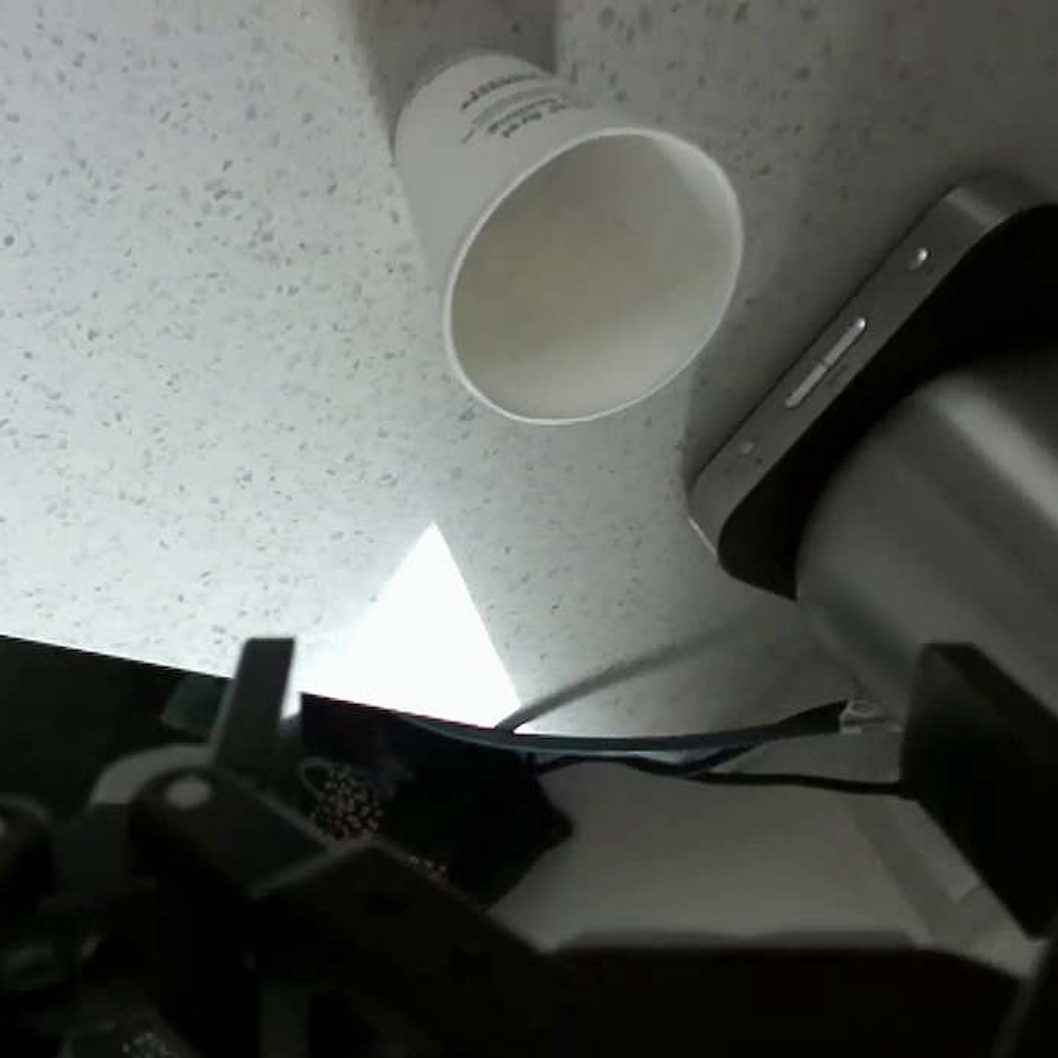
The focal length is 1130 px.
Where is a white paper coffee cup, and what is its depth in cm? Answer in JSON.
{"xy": [574, 211], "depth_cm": 32.9}
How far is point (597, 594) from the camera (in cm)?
49.9
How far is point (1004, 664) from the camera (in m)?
0.37
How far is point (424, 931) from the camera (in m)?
0.09
